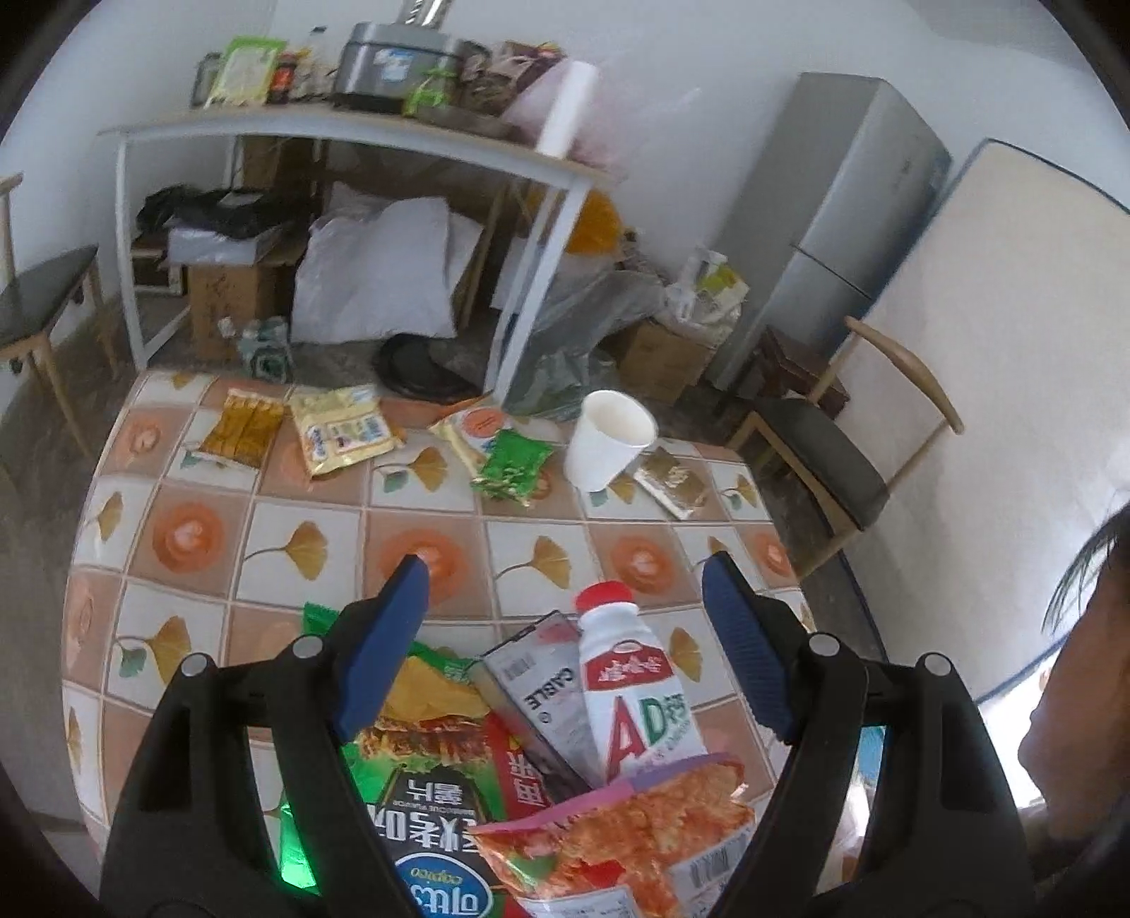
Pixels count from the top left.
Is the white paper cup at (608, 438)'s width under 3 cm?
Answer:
no
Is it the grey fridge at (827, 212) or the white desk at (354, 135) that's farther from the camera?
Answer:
The grey fridge is the farther one.
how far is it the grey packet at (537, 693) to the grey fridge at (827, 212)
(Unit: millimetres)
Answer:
About 1791 mm apart.
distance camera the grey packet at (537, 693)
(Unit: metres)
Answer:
Around 0.235 m.
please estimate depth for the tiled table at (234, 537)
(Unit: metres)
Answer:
That's 0.252 m.
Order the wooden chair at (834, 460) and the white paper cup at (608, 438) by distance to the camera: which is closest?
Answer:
The white paper cup sits closer.
